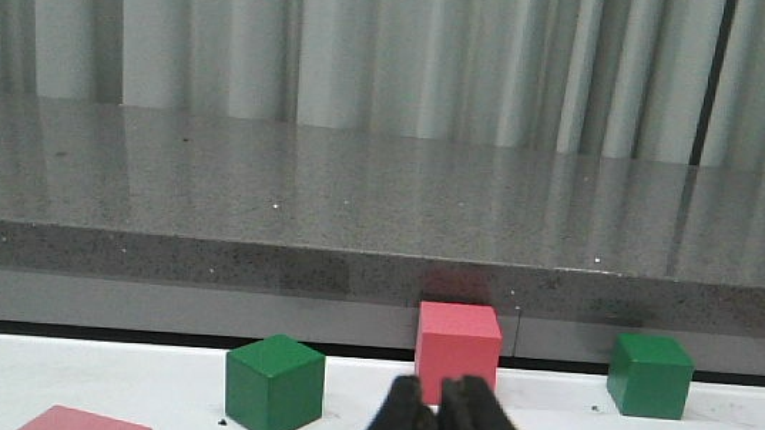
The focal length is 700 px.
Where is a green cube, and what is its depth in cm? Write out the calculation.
Pixel: (272, 376)
Endpoints: (225, 387), (322, 387)
Apparent size = 322 − 225 = 97 px
True size ≈ 6.4 cm
Distance = focal length × true size / apparent size = 700 × 6.4 / 97 = 46.2 cm
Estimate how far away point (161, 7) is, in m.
1.051
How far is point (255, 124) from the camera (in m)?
1.089
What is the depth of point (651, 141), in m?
1.178
